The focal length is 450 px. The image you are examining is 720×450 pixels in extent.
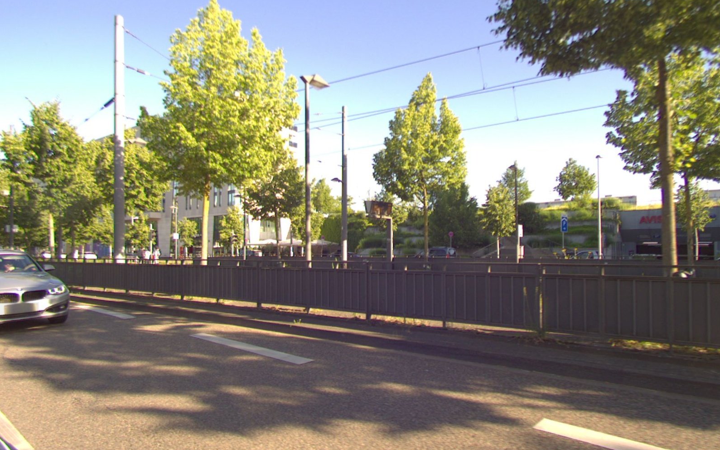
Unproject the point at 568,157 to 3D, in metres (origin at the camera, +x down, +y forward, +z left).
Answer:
(-8.11, 55.36, -25.87)

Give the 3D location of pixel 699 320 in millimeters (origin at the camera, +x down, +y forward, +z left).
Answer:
(1000, 4720, -3664)

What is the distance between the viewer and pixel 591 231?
4537cm

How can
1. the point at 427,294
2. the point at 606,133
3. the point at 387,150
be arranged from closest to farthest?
1. the point at 427,294
2. the point at 606,133
3. the point at 387,150

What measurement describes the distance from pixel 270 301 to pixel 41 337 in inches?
154

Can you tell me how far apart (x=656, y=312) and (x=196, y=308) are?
8.66 metres

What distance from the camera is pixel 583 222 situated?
156ft

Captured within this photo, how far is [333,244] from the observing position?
207 feet

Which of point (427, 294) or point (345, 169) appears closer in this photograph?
point (427, 294)

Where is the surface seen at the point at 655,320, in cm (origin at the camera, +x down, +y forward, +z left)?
(105, 494, -334)

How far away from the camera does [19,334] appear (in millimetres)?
8477

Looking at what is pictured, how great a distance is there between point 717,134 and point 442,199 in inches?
1371

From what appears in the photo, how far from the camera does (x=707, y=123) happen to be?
46.5 ft

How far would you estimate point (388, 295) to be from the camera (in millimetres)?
7287

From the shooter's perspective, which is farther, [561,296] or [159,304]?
[159,304]

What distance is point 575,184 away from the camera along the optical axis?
183 ft

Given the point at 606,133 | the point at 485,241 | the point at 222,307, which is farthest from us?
the point at 485,241

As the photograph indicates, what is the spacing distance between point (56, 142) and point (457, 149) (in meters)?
16.5

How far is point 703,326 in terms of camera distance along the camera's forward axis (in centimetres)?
467

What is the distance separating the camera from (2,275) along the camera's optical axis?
9.67 metres

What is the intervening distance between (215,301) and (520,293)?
289 inches

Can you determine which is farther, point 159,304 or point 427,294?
point 159,304

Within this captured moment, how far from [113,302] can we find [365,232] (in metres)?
48.0
